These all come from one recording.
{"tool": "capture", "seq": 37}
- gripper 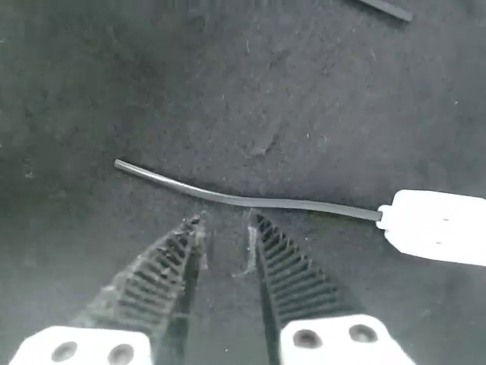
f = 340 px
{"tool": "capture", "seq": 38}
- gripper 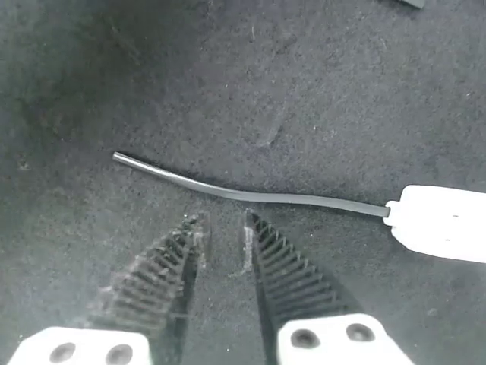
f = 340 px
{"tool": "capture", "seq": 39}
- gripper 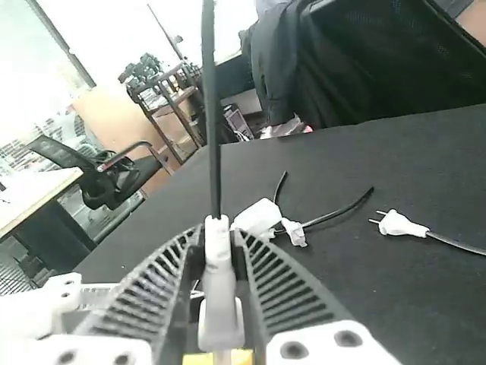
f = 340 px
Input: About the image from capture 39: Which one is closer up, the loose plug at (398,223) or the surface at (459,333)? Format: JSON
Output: {"estimate": "surface at (459,333)"}
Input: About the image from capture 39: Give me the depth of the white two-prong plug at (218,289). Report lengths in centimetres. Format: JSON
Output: {"estimate_cm": 12.0}
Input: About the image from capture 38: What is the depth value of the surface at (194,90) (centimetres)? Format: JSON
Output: {"estimate_cm": 15.5}
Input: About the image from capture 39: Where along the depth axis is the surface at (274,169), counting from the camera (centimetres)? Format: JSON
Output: {"estimate_cm": 56.8}
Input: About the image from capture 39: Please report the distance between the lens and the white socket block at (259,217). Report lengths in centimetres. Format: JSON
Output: {"estimate_cm": 41.1}
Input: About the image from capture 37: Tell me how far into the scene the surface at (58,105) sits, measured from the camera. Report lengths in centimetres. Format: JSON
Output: {"estimate_cm": 16.0}
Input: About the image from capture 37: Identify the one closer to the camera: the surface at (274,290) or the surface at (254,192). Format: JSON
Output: {"estimate": "surface at (274,290)"}
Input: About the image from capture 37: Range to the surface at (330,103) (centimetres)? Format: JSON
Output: {"estimate_cm": 16.3}
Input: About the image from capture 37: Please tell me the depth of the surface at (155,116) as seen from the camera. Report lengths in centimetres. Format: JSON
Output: {"estimate_cm": 16.3}
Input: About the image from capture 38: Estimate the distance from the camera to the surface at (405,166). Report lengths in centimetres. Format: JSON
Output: {"estimate_cm": 16.4}
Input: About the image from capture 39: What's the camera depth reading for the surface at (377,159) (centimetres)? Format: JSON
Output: {"estimate_cm": 44.6}
